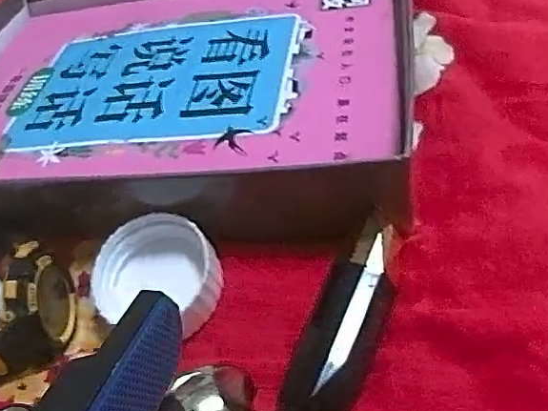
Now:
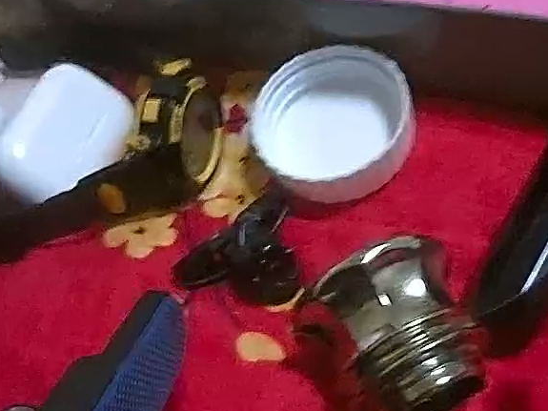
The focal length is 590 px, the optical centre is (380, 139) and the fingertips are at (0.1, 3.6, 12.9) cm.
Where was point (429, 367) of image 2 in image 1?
out of view
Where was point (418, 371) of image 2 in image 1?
out of view
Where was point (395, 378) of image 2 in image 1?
out of view
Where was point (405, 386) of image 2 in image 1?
out of view
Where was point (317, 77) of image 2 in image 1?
[140, 242]
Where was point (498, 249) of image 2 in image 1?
[296, 363]
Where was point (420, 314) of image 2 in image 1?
out of view
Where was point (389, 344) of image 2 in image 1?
out of view
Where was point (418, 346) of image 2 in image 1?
out of view
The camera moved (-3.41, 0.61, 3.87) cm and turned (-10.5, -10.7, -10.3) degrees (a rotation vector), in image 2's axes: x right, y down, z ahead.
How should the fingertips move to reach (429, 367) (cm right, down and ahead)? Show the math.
Same point in image 1: out of view, so can't triangulate
Depth ≈ 11.7 cm
Right of the camera ≈ 1.0 cm
Down from the camera ≈ 4.8 cm
From the fingertips = (right, down, depth) - fingertips = (1.0, 4.8, 11.7) - (0.1, 3.6, 12.9) = (0.9, 1.2, -1.2) cm
Is that point where the fingertips would close? yes
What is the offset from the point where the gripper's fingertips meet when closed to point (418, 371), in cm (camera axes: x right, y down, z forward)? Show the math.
Same point in image 1: out of view, so can't triangulate
Depth ≈ 11.6 cm
Right of the camera ≈ 0.8 cm
Down from the camera ≈ 4.8 cm
From the fingertips = (right, down, depth) - fingertips = (0.8, 4.8, 11.6) - (0.1, 3.6, 12.9) = (0.7, 1.2, -1.3) cm
Is that point where the fingertips would close? yes
